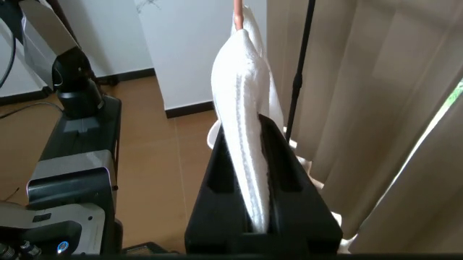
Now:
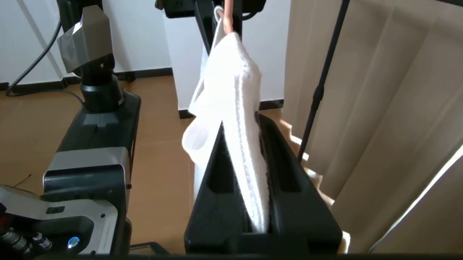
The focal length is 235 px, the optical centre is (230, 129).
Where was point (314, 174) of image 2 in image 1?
[303, 161]
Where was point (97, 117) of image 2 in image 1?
[77, 123]
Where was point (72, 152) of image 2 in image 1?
[55, 159]
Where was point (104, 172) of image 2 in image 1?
[89, 176]
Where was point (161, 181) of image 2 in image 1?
[153, 182]
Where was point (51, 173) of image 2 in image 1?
[35, 183]
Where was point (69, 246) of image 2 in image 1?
[59, 251]
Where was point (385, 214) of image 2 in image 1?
[371, 192]
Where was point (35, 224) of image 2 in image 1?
[21, 234]
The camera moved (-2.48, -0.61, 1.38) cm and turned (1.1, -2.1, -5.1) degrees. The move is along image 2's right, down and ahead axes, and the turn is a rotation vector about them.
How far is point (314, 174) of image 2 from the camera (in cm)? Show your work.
In image 1: (303, 161)
Lens distortion: small
Without the rotation = (303, 161) rotated by (-1.1, 2.1, 5.1) degrees = (309, 173)
Parallax in x = 309 - 314 = -5 px, too small to triangulate
Depth ~ 152.2 cm
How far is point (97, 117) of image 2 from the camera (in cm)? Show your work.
In image 1: (77, 123)
Lens distortion: small
Without the rotation = (77, 123) rotated by (-1.1, 2.1, 5.1) degrees = (90, 115)
Parallax in x = 90 - 97 = -7 px, too small to triangulate
Depth ~ 56.2 cm
